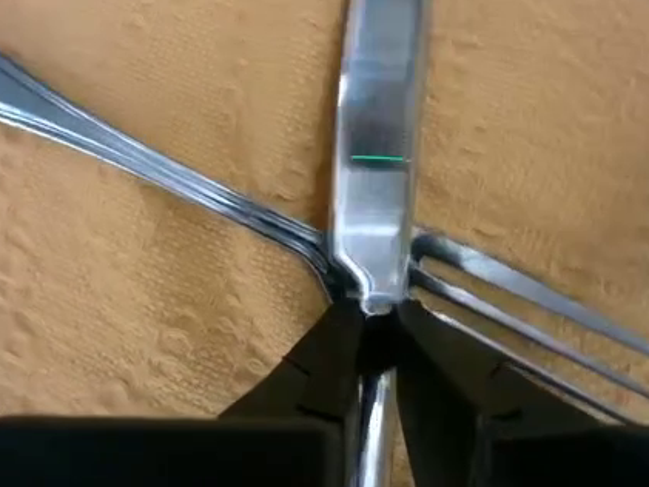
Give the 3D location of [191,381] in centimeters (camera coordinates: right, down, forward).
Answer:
(-2.9, 3.0, 10.7)

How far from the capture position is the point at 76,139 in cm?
10.5

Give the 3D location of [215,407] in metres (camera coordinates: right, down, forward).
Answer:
(-0.024, 0.036, 0.108)

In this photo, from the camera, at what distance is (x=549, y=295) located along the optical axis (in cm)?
10.0

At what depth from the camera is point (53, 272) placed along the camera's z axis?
0.354ft

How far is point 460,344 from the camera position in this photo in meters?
0.08

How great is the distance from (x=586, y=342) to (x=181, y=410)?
0.284ft

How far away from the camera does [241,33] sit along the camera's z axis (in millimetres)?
108

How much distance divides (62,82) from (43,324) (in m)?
0.05

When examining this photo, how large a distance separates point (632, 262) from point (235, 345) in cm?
8.1

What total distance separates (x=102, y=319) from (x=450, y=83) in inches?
3.50

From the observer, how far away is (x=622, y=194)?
0.319ft

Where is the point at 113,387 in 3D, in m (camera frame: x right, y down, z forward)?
(-0.047, 0.032, 0.109)

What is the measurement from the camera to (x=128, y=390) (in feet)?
0.36

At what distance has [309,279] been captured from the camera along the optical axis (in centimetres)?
10.3

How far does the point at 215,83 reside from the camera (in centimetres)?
10.8

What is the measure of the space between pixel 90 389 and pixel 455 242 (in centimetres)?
8.5
